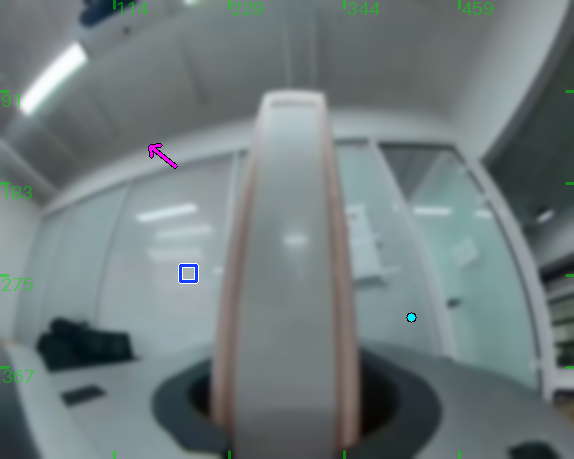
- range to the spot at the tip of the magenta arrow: 1725 millimetres.
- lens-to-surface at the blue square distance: 1018 millimetres.
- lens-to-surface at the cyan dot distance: 784 millimetres.
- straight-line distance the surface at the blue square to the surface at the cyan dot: 1231 millimetres.
